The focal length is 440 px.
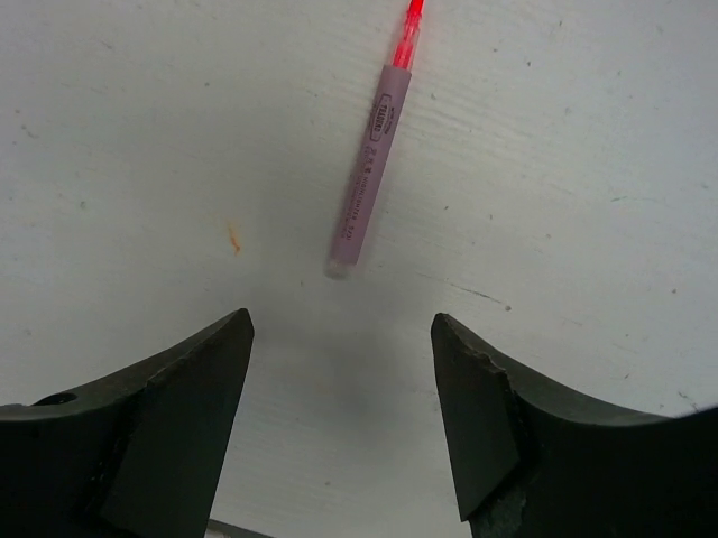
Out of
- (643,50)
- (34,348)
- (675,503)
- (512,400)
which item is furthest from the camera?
(34,348)

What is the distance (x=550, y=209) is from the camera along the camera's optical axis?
0.180 metres

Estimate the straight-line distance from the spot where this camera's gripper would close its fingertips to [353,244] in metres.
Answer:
0.043

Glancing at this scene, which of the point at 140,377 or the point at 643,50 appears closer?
the point at 140,377

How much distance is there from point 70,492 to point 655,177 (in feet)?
0.691

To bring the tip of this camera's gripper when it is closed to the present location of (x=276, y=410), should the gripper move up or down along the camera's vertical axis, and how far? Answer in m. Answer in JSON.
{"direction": "down", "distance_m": 0.046}

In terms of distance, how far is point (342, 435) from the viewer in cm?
20.7

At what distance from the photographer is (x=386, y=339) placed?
0.195 metres

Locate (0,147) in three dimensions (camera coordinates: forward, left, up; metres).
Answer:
(0.174, 0.143, 0.051)

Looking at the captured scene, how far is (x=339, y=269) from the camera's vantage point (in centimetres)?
18.7

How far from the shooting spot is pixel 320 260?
0.610ft

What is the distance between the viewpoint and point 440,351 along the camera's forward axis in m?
0.138

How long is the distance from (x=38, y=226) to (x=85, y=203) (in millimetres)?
24

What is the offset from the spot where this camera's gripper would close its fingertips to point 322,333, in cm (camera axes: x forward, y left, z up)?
(4.5, 1.0, -0.9)

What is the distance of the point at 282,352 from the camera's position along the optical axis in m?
0.196

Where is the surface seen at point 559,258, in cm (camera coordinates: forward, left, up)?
(18.5, -8.5, 0.7)

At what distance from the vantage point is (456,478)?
116 mm

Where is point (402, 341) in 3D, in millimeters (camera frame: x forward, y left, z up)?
(195, -19, -29)

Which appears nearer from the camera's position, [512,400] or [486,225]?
[512,400]

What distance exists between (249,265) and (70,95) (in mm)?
95

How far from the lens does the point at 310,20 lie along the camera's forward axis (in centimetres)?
16.2

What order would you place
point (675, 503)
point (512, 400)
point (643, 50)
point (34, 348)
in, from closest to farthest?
point (675, 503)
point (512, 400)
point (643, 50)
point (34, 348)

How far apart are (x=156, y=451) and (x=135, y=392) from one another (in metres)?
0.012

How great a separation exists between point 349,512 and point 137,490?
0.553 ft

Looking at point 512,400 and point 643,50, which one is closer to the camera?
point 512,400

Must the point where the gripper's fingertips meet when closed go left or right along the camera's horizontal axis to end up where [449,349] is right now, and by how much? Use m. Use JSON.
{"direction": "right", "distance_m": 0.032}

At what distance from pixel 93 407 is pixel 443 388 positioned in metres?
0.093
